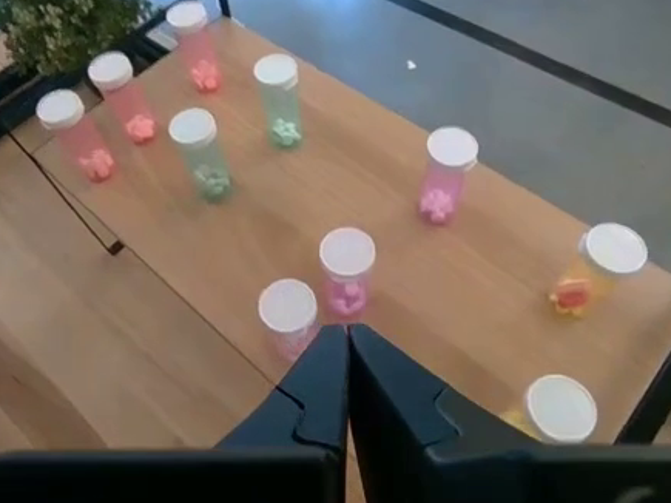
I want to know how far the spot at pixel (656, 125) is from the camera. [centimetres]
163.8 centimeters
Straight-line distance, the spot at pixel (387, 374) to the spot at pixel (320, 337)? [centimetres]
2.0 centimeters
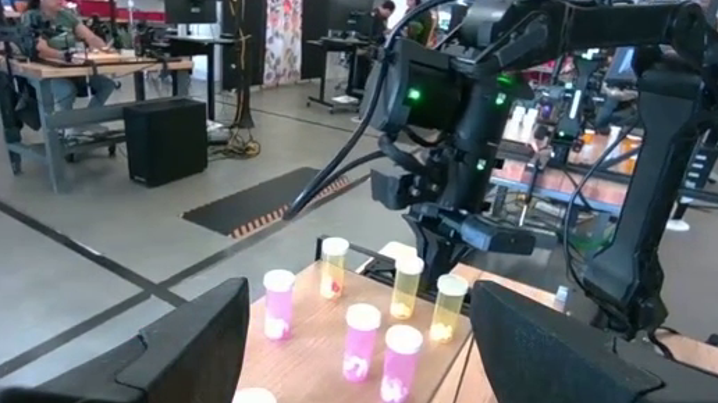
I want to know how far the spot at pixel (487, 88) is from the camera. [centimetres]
39.3 centimeters
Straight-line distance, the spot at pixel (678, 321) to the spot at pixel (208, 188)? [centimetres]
297.1 centimeters
